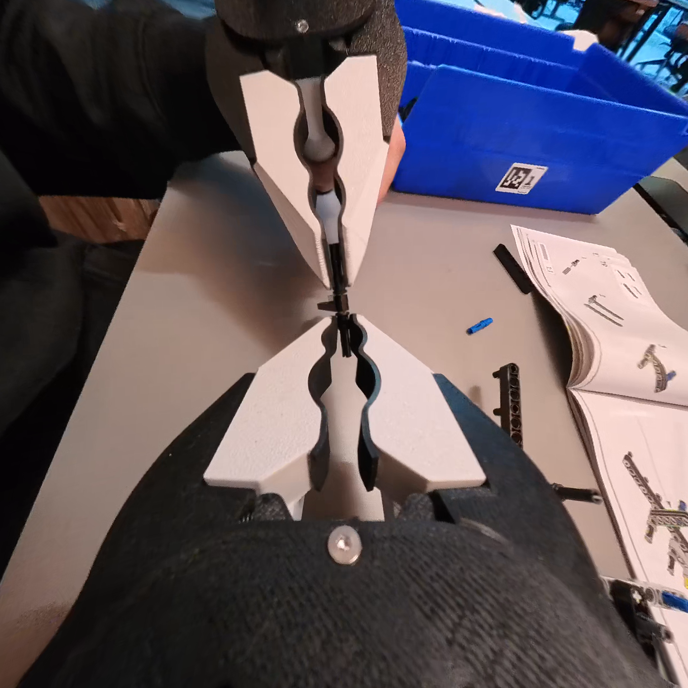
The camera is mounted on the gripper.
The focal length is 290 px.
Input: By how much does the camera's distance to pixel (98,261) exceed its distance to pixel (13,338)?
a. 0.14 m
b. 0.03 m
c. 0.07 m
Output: c
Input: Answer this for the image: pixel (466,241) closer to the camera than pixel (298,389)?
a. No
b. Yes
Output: a
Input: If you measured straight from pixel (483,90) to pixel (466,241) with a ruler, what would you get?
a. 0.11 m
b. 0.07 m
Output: a
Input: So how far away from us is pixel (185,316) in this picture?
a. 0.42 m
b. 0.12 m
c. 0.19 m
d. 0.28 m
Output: c
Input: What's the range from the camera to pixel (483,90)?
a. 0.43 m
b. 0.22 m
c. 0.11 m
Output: b
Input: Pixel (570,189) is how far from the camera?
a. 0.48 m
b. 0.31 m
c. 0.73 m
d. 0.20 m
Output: b
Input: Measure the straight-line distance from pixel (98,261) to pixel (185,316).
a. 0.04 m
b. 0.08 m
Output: b
